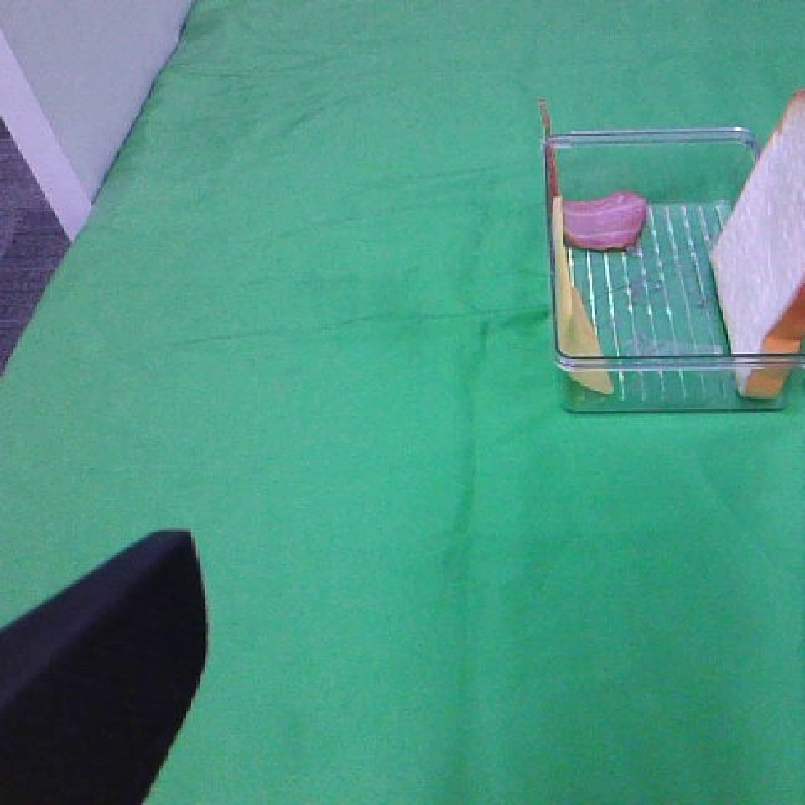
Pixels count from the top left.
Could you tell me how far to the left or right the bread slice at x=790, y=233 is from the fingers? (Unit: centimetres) right: 14.0
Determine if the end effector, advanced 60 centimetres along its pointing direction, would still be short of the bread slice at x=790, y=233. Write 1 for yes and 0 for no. 0
